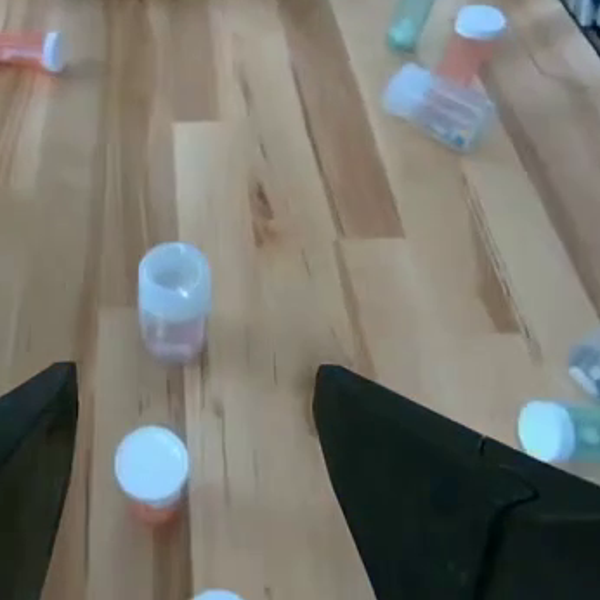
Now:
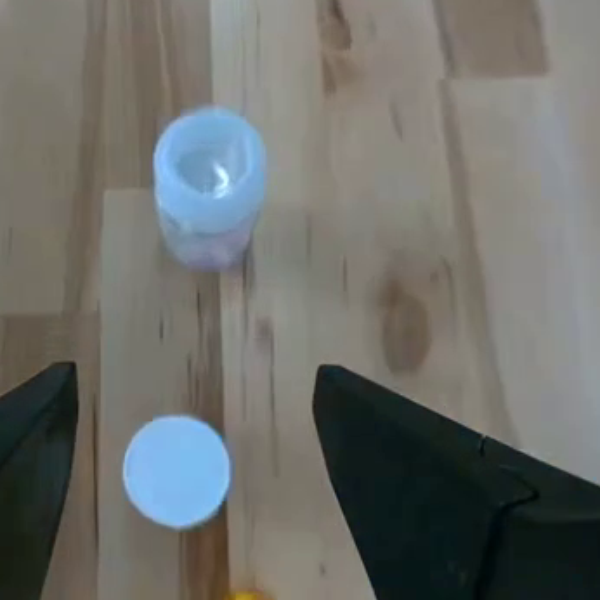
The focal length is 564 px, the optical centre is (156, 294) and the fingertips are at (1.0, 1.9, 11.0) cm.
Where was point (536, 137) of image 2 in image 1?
[401, 276]
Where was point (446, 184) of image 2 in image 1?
[343, 307]
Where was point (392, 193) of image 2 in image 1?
[306, 313]
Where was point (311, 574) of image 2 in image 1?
[259, 592]
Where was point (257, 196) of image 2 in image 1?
[208, 305]
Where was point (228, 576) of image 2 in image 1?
[192, 591]
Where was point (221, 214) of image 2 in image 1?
[185, 307]
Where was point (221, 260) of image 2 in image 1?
[184, 357]
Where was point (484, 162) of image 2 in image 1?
[368, 292]
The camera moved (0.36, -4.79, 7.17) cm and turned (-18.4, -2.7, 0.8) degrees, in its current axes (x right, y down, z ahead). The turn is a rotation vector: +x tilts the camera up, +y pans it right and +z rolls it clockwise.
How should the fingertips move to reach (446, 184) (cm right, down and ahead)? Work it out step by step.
Same point in image 1: (343, 307)
Lens distortion: small
Without the rotation = (343, 307) rotated by (18.4, 2.7, -0.8) degrees = (382, 116)
Disparity in y = 116 − 184 = -68 px
Pixels from centre = 116 − 294 = -178 px
Depth = (focal length × move down − pixels from centre × move ahead) / disparity = (564 × (-4.79) − (-178) × 7.17) / (-68) = (-2701.56 − (-1276.26)) / (-68) = -1425.3 / (-68) = 21.0 cm
Right of the camera ≈ 11.0 cm
Down from the camera ≈ -4.1 cm
From the fingertips = (right, down, depth) − fingertips = (11.0, -4.1, 21.0) − (1.0, 1.9, 11.0) = (10.0, -6.0, 10.0) cm
Is that point where the fingertips would close? no
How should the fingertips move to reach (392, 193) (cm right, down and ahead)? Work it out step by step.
Same point in image 1: (306, 313)
Lens distortion: small
Without the rotation = (306, 313) rotated by (18.4, 2.7, -0.8) degrees = (341, 124)
Disparity in y = 124 − 193 = -69 px
Pixels from centre = 124 − 294 = -170 px
Depth = (focal length × move down − pixels from centre × move ahead) / disparity = (564 × (-4.79) − (-170) × 7.17) / (-69) = (-2701.56 − (-1218.9)) / (-69) = -1482.66 / (-69) = 21.5 cm
Right of the camera = (x − centre x) × depth / focal length = (392 − 156) × 21.5 / 564 = 9.0 cm
Down from the camera = (y − centre y) × depth / focal length = (193 − 294) × 21.5 / 564 = -3.9 cm
From the fingertips = (right, down, depth) − fingertips = (9.0, -3.9, 21.5) − (1.0, 1.9, 11.0) = (8.0, -5.8, 10.5) cm
Is that point where the fingertips would close? no
